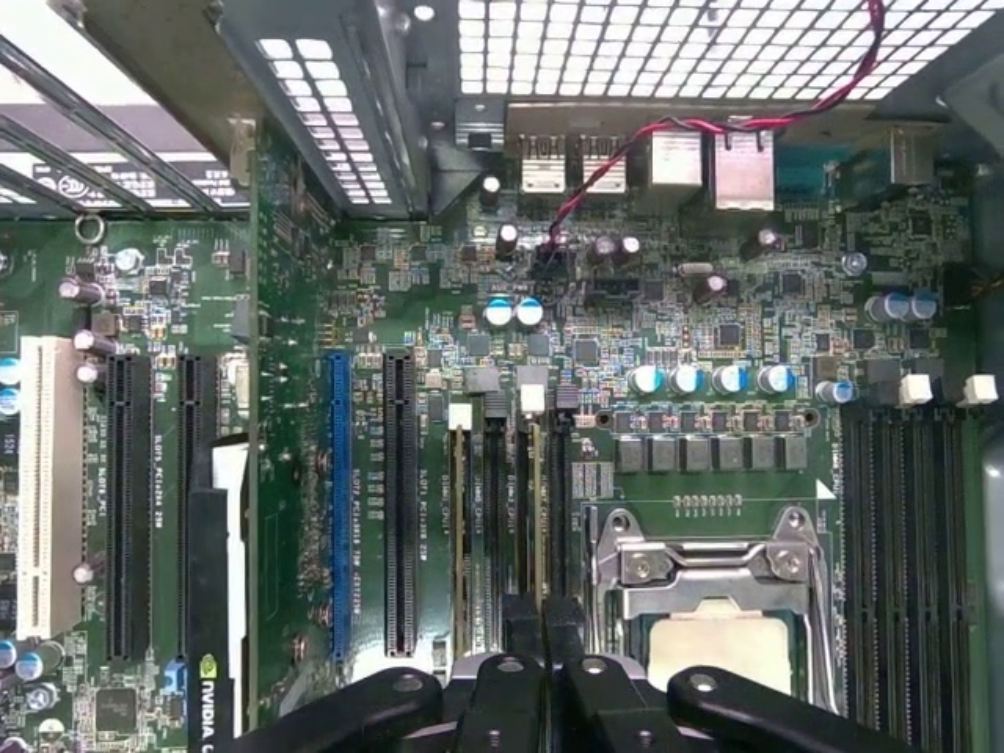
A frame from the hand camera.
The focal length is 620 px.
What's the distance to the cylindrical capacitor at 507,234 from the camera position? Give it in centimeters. 18.3
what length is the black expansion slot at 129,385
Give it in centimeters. 8.8
